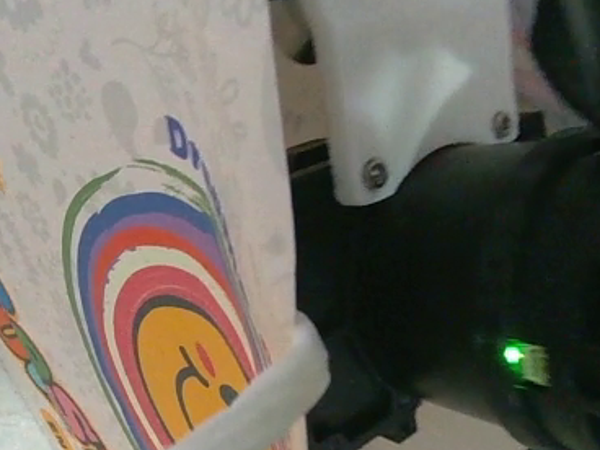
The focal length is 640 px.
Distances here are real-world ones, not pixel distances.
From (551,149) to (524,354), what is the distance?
0.115 feet

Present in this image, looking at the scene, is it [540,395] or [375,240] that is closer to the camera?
[540,395]

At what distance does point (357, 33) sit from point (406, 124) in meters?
0.020

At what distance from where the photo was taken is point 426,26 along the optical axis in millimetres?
134

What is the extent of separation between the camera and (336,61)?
0.123 metres

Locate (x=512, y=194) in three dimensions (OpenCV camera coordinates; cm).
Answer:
(3.5, -0.5, 10.6)

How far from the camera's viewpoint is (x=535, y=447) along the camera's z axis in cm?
10.8

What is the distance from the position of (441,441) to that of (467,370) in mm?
320

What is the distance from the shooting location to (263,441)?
0.212 feet

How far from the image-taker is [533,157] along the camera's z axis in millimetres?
110

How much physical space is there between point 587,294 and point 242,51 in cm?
5.8

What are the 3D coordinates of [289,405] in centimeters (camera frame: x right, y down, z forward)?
(-0.1, 1.9, 6.7)

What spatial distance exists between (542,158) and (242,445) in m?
0.072

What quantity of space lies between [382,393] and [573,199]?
0.207ft

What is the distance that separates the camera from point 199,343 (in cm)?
12.1

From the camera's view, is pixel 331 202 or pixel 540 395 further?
pixel 331 202

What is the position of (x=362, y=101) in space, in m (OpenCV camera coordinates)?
(0.012, -0.023, 0.125)

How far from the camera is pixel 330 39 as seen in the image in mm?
122

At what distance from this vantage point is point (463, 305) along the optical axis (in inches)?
4.27

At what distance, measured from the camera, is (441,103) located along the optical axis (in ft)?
0.444

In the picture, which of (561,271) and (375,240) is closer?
(561,271)
